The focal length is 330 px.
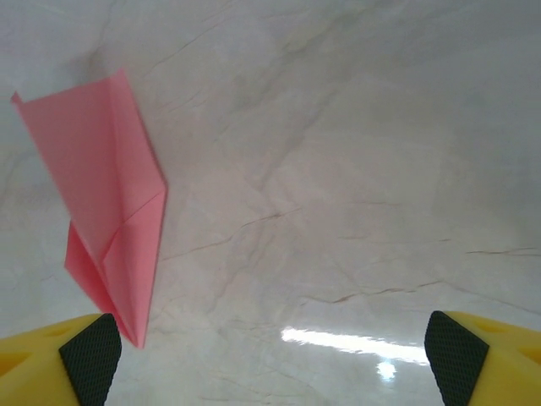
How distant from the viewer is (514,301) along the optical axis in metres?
0.13

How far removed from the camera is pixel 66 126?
213mm

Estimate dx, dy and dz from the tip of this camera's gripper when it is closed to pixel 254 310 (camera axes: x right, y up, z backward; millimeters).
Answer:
(-8, -27, -102)

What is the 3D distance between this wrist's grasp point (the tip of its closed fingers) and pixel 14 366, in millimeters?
59

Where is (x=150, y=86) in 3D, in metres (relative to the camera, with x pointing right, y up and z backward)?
(-0.077, 0.077, -0.218)

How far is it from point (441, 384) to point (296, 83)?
136mm

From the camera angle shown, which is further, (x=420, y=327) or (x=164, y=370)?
(x=164, y=370)

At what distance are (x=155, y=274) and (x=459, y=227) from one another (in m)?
0.19

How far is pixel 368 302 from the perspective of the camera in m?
0.16

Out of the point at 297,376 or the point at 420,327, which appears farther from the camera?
the point at 297,376

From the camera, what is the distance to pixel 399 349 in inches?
6.02

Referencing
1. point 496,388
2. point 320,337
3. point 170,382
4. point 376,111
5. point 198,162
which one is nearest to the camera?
point 496,388

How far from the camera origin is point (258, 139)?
0.18m

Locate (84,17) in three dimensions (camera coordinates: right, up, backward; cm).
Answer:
(-13.6, 14.0, -24.6)

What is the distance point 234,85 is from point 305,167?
62 millimetres

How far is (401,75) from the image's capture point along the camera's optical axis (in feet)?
0.46

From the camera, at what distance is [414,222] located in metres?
0.14

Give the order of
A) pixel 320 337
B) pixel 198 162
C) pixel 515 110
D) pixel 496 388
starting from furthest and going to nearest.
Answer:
pixel 198 162
pixel 320 337
pixel 515 110
pixel 496 388

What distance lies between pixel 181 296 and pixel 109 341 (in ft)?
0.46

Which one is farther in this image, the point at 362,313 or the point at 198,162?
the point at 198,162

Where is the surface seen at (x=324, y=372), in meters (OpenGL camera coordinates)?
(0.031, -0.089, -0.175)

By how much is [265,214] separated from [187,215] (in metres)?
0.06

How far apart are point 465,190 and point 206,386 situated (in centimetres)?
19.8

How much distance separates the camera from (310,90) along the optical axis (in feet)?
0.53

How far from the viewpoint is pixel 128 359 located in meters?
0.27

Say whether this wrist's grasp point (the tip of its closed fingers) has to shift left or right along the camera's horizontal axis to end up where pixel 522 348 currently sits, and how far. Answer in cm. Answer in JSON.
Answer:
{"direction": "right", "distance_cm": 5.1}

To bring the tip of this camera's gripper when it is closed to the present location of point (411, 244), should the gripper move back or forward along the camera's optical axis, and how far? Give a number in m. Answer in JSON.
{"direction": "forward", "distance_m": 0.052}
